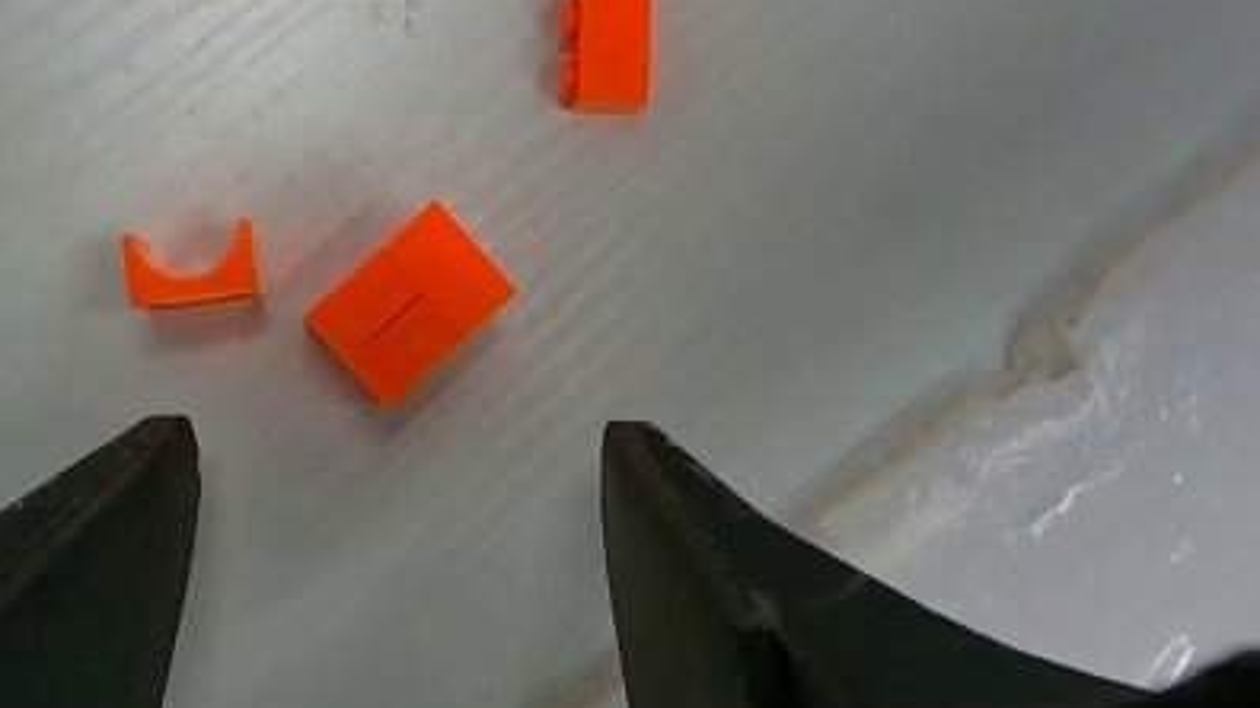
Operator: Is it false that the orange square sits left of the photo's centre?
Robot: No.
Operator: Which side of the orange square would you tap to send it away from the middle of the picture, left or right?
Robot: Right.
